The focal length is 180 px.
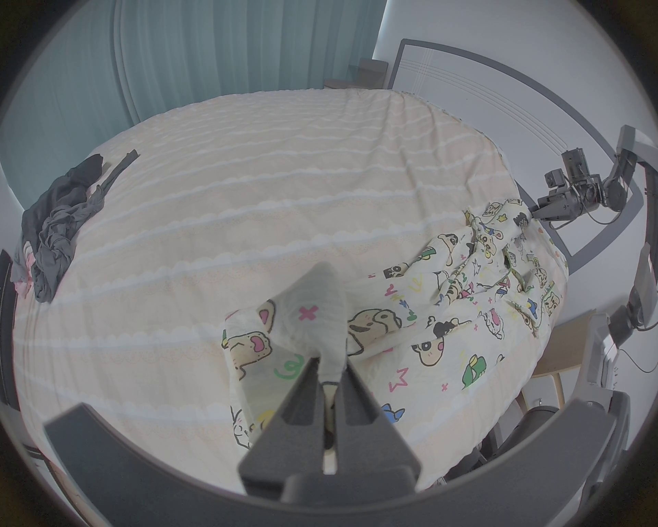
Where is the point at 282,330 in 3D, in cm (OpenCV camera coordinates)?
(-2.1, 3.1, 7.8)

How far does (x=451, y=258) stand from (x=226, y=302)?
10.51 inches

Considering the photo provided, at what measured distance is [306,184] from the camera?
269mm

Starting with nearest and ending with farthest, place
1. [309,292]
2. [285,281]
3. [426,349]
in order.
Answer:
1. [309,292]
2. [426,349]
3. [285,281]

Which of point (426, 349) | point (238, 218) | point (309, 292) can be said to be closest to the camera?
point (309, 292)

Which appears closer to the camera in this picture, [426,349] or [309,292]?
[309,292]

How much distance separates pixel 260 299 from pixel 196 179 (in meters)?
0.267

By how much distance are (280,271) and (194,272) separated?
0.102m

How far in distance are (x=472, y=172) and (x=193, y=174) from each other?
0.639 metres

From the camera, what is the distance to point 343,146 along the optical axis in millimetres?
359

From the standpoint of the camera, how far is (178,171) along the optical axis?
0.267 meters

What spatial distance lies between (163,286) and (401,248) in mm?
299

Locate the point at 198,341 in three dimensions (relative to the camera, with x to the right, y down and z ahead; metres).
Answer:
(-0.126, 0.076, 0.141)

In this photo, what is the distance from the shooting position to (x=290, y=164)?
0.970 feet

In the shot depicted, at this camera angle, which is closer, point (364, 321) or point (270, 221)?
point (364, 321)

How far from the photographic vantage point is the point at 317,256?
202 mm

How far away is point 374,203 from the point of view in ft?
0.870

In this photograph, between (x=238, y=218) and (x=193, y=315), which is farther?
(x=238, y=218)

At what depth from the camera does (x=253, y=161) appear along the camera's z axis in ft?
0.967

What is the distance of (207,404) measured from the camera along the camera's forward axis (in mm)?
114

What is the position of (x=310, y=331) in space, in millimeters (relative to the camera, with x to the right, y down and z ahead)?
(-7, 27, 68)

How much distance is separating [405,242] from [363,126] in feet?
1.449

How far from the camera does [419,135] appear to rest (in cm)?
43.9
